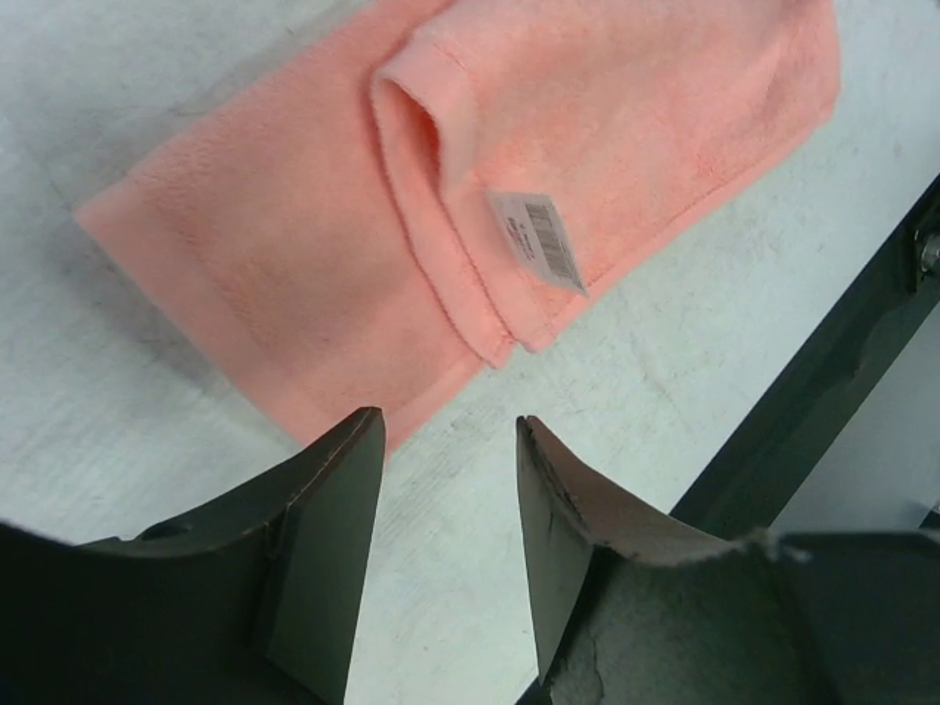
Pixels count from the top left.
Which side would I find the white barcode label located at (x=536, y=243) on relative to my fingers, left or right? From what I can see, right.
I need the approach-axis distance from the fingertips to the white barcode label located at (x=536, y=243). Close to 0.066 m.
